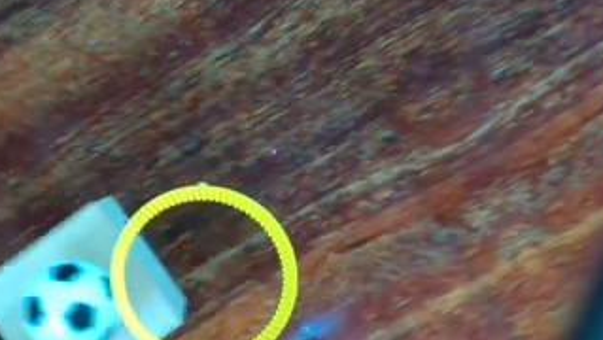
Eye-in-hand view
Please determine how far apart the spot at pixel (371, 133) and the spot at pixel (312, 8) are. Answer in centimetres. Leave out the unit.
=> 6.3
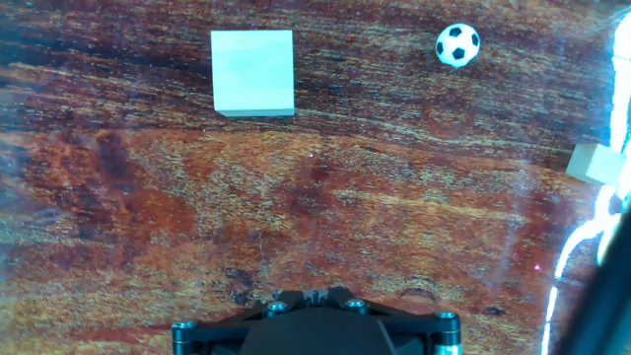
Please determine how far apart the spot at pixel (363, 21) and the spot at pixel (494, 19) are. Answer in centimetres. Leave out the unit.
=> 12.0
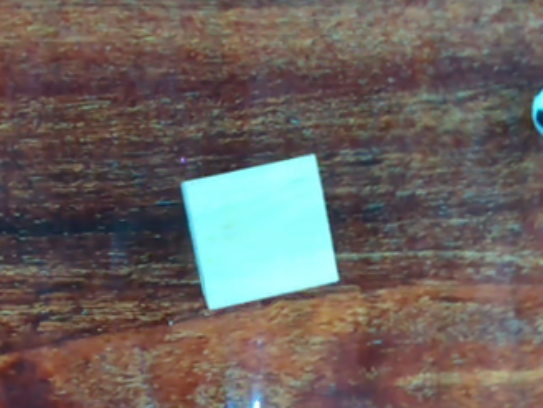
Please determine how far apart the spot at pixel (179, 400) and the spot at pixel (469, 167) are. Answer in centimetres. Leave out the unit.
=> 20.0
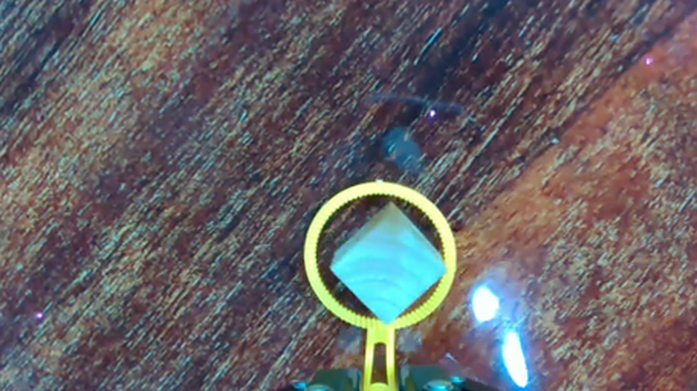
Please determine how far apart the spot at pixel (97, 87) and the spot at pixel (665, 81) are. Answer in centimetres. Leave out the unit.
=> 22.3
